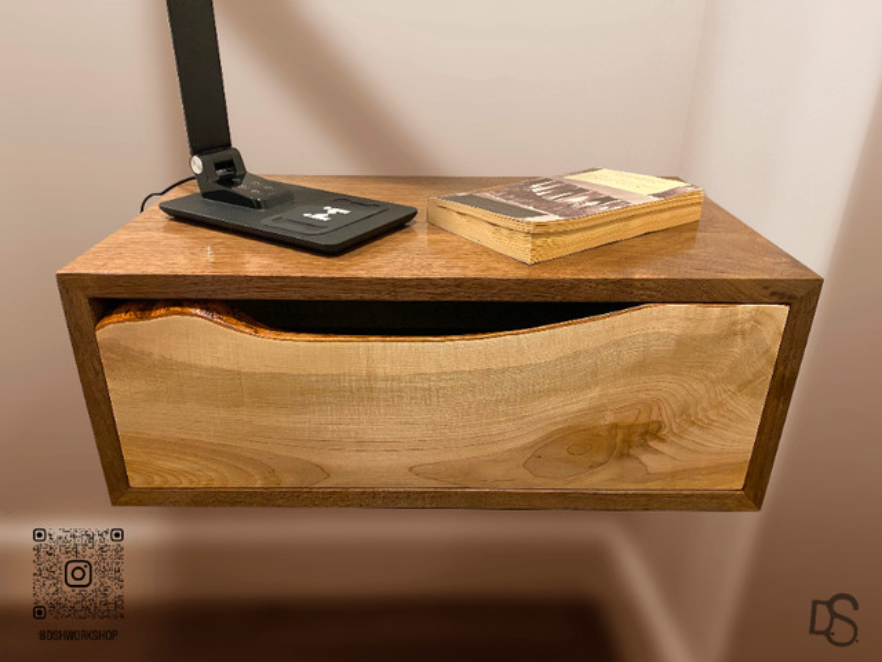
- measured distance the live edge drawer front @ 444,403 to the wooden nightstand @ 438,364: 2.8 cm
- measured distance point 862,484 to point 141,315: 51.9 cm
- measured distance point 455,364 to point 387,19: 39.5 cm
